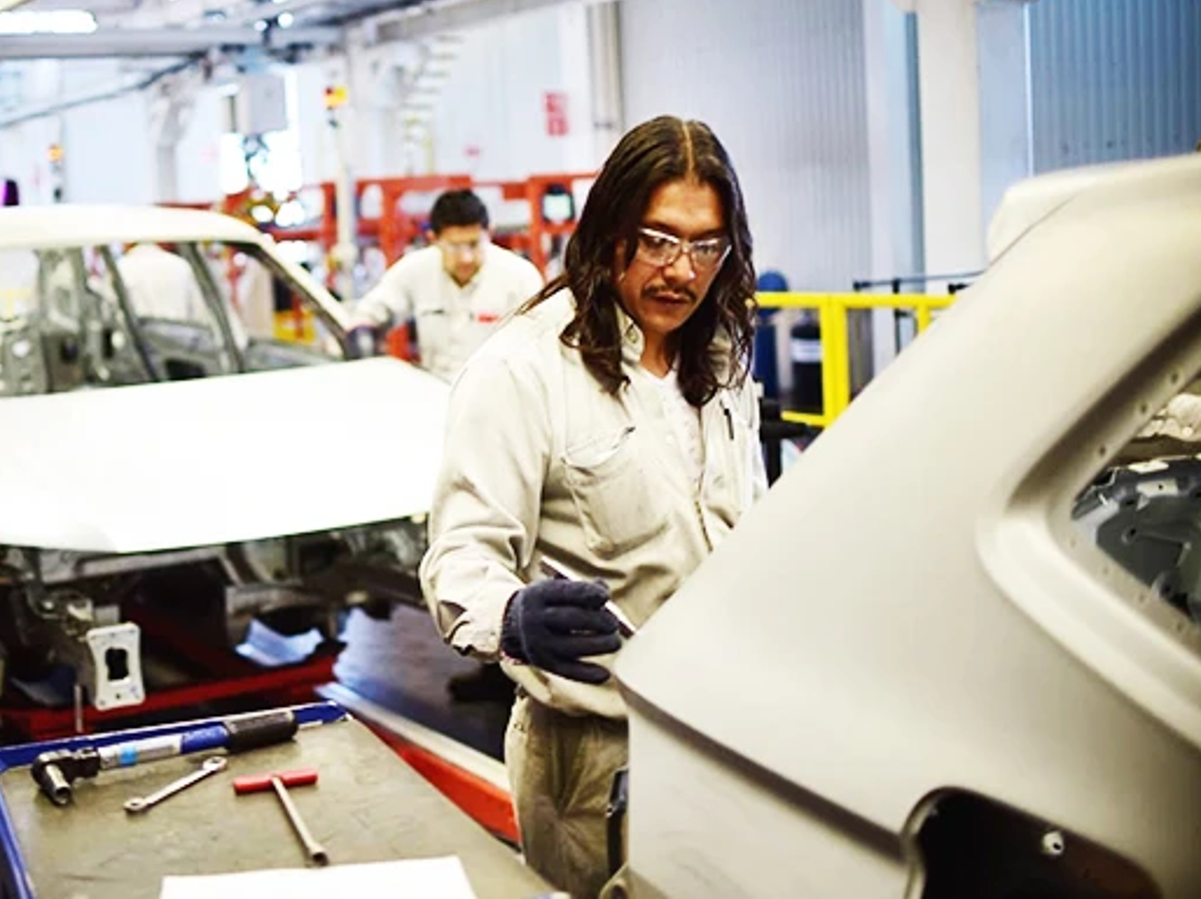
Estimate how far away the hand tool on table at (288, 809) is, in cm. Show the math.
Endpoints: (232, 783), (317, 783)
Actual size ≈ 11.8 cm
Size in pixels = 317 - 232 = 85 px
Focal length ≈ 1760 px
Distance from the camera = focal length * actual size / size in pixels = 1760 * 11.8 / 85 = 244.3 cm
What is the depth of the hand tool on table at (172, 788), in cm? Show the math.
Endpoints: (125, 812), (227, 758)
Actual size ≈ 16.1 cm
Size in pixels = sqrt((227 - 125)^2 + (812 - 758)^2) = 115 px
Distance from the camera = focal length * actual size / size in pixels = 1760 * 16.1 / 115 = 246.4 cm
